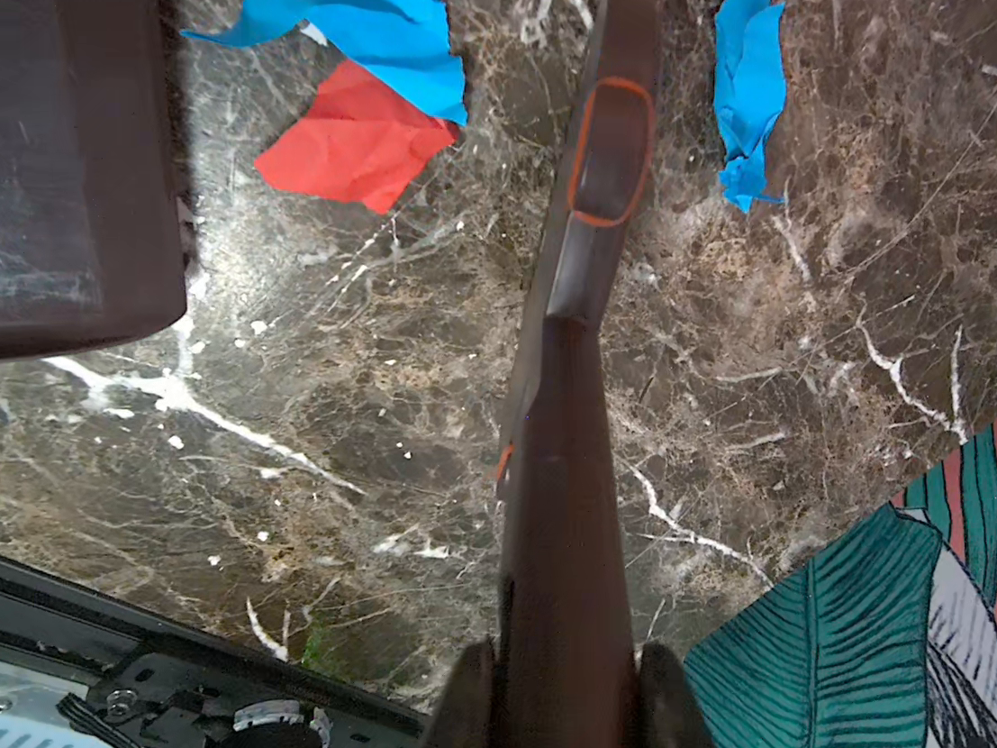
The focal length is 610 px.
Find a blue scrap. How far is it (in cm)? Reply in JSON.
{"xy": [750, 92], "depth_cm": 25.5}
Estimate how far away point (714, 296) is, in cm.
31.5
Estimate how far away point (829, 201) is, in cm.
30.6
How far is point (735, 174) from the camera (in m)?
0.269
